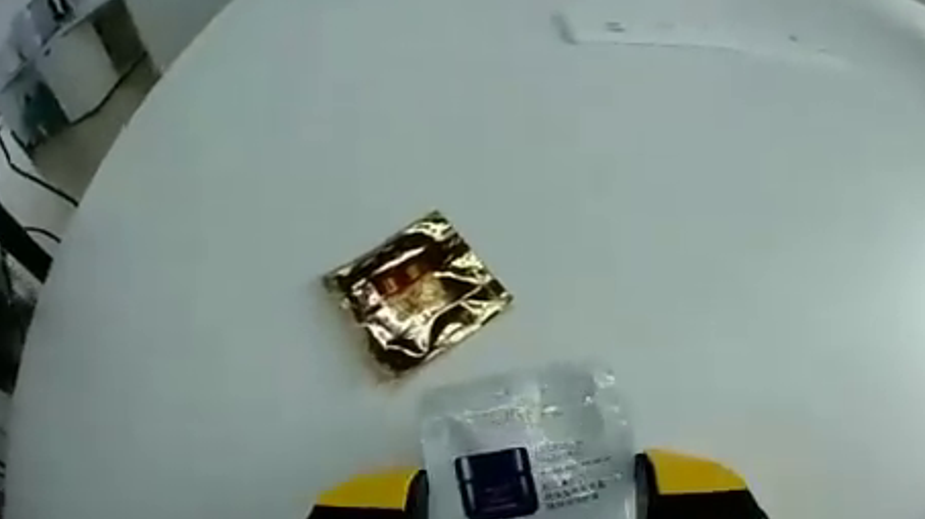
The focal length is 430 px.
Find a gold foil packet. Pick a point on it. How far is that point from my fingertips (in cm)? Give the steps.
Where the fingertips would meet: pixel (516, 426), depth ≈ 12.4 cm
Gold foil packet: pixel (419, 295), depth ≈ 17.8 cm
Ahead = object depth - fingertip depth = 17.8 - 12.4 = 5.4 cm
Right of the fingertips ≈ -4.2 cm
Down from the fingertips ≈ -3.6 cm
Straight-line distance = sqrt(ahead^2 + right^2 + down^2) = sqrt(5.4^2 + (-4.2)^2 + (-3.6)^2) = 7.7 cm
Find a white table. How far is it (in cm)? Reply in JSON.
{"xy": [680, 180], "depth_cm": 21.7}
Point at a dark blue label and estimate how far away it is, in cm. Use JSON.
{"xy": [521, 468], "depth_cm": 11.1}
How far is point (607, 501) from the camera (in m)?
0.108
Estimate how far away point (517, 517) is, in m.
0.107
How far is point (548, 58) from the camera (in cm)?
28.7
